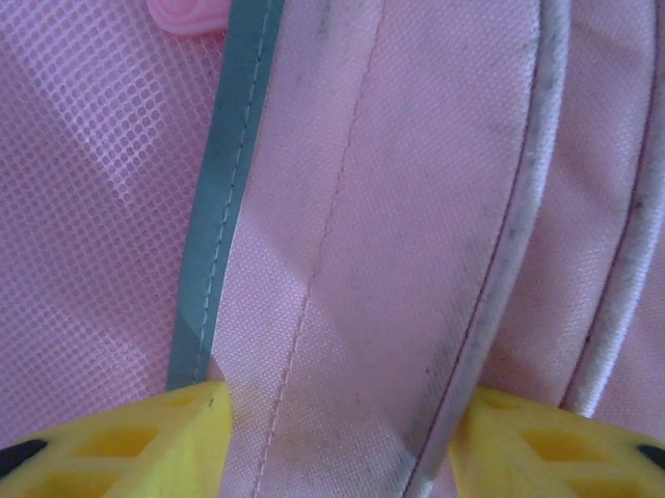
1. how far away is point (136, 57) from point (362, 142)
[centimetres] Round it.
5
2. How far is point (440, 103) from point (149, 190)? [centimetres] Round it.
7
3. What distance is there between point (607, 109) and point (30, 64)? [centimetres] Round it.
13
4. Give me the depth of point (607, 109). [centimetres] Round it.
8
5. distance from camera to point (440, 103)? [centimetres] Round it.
9
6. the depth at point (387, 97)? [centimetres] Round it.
9
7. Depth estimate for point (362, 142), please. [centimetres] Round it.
9
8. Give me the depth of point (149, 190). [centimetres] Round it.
9
